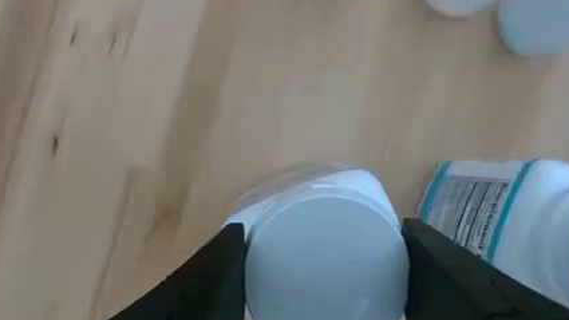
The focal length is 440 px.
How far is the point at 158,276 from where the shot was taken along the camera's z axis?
309 mm

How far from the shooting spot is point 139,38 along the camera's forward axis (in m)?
0.304

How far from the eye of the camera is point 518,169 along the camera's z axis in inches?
5.95

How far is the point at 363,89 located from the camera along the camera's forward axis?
0.609 ft

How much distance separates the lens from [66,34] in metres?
0.293

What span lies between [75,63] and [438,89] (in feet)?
0.781

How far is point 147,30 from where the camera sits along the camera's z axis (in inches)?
12.02

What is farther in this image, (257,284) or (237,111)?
(237,111)

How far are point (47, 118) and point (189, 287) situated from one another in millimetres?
271

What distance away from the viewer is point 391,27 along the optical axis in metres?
0.188

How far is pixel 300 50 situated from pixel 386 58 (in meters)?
0.038

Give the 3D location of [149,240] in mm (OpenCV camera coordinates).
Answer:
(-98, 58, 307)

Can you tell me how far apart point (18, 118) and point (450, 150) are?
10.72 inches

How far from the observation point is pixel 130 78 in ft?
0.993

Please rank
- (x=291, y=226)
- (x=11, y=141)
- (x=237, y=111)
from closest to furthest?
(x=291, y=226), (x=237, y=111), (x=11, y=141)

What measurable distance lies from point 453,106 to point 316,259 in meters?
0.130

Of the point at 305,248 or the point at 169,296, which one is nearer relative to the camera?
the point at 169,296

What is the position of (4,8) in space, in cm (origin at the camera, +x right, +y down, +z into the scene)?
(-18.9, -10.2, 28.4)

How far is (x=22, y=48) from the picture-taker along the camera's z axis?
0.941 ft

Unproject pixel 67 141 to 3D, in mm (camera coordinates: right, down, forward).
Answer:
(-151, -13, 294)

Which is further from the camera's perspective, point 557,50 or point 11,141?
point 11,141

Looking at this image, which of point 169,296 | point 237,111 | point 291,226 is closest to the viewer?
point 169,296

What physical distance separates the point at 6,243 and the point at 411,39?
0.936 ft
